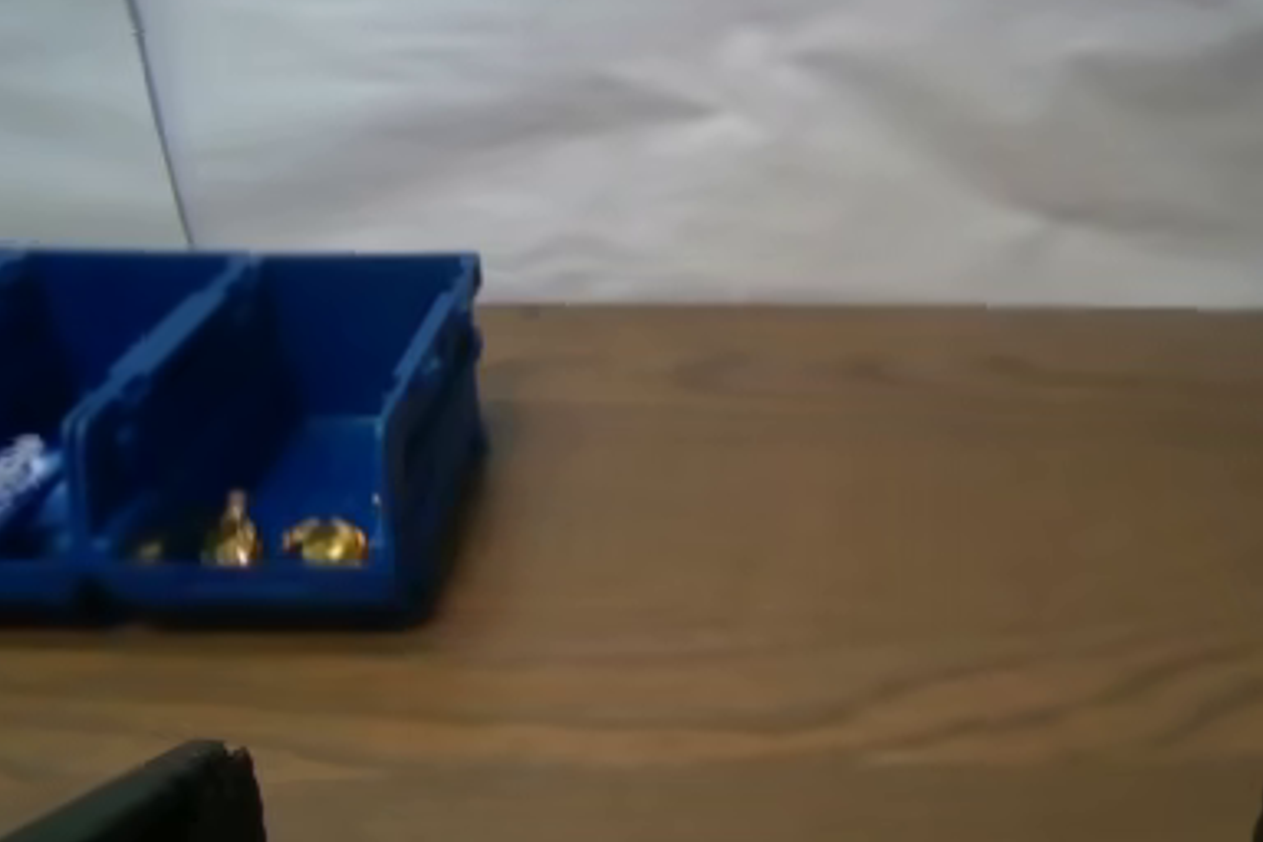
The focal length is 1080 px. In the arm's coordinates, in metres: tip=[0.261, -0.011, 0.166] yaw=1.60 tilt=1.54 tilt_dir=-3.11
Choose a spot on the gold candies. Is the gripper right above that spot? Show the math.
Gold candies: pixel (231, 541)
Where the gripper would land: below the image
Error right in the image ≈ -0.205 m
Error up in the image ≈ 0.253 m
Image right, in the arm's axes = (cos(yaw), sin(yaw)) = (cos(1.60), sin(1.60)) = (-0.029, 1.000)
Image up, in the arm's axes = (-sin(yaw), cos(yaw)) = (-1.000, -0.029)
Move = error right · image right + error up · image up = -0.205 · (-0.029, 1.000) + 0.253 · (-1.000, -0.029) = (-0.247, -0.212) m
Goal = tip + move = (0.261, -0.011) + (-0.247, -0.212) = (0.014, -0.223) m
Length of the move = √((-0.247)² + (-0.212)²) = 0.326 m
Lined up (within 0.02 m)? 0.326 ≥ 0.02, so no
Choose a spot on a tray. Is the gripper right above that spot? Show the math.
Tray: pixel (350, 346)
Where the gripper would land: below the image
Error right in the image ≈ -0.190 m
Error up in the image ≈ 0.355 m
Image right, in the arm's axes = (cos(yaw), sin(yaw)) = (cos(1.60), sin(1.60)) = (-0.029, 1.000)
Image up, in the arm's axes = (-sin(yaw), cos(yaw)) = (-1.000, -0.029)
Move = error right · image right + error up · image up = -0.190 · (-0.029, 1.000) + 0.355 · (-1.000, -0.029) = (-0.349, -0.200) m
Goal = tip + move = (0.261, -0.011) + (-0.349, -0.200) = (-0.088, -0.211) m
Length of the move = √((-0.349)² + (-0.200)²) = 0.402 m
Lined up (within 0.02 m)? 0.402 ≥ 0.02, so no
